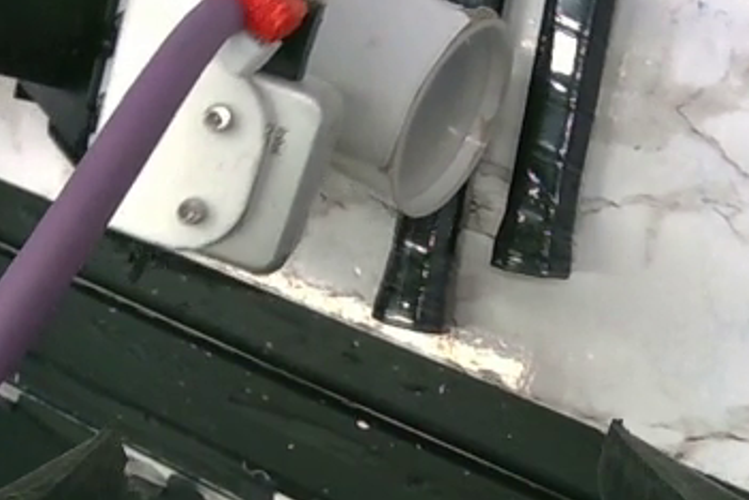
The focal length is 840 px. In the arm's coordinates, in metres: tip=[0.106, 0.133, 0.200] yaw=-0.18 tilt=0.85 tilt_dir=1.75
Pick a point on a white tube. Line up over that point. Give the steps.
White tube: at (419, 69)
Going straight down, the gripper lands at: (561, 348)
Error right in the image ≈ -0.021 m
Error up in the image ≈ 0.088 m
Image right, in the arm's axes = (cos(yaw), sin(yaw)) = (cos(-0.18), sin(-0.18)) = (0.984, -0.179)
Image up, in the arm's axes = (-sin(yaw), cos(yaw)) = (0.179, 0.984)
Move = error right · image right + error up · image up = -0.021 · (0.984, -0.179) + 0.088 · (0.179, 0.984) = (-0.005, 0.090) m
Target = tip + move = (0.106, 0.133) + (-0.005, 0.090) = (0.101, 0.223) m
Length of the move = √((-0.005)² + 0.090²) = 0.090 m
Already lined up (within 0.02 m)? 0.090 ≥ 0.02, so no
